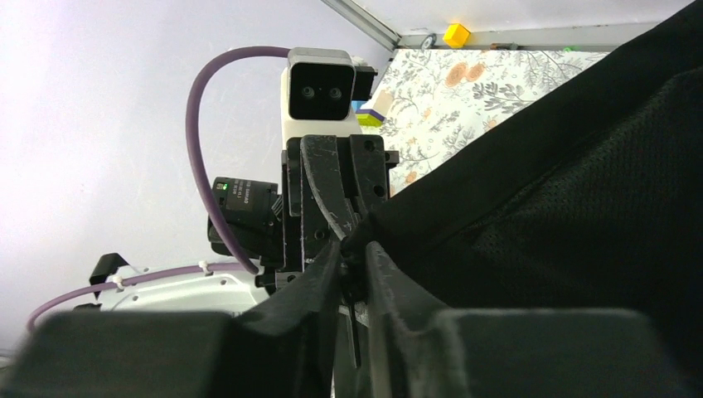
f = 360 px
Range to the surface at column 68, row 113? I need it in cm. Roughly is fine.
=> 67 cm.
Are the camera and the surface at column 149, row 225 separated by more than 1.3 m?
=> No.
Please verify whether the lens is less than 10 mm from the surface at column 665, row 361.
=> No.
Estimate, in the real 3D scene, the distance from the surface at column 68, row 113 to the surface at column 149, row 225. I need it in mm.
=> 267 mm.
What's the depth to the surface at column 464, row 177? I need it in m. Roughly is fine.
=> 0.16 m.
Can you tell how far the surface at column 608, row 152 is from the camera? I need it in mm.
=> 157 mm.
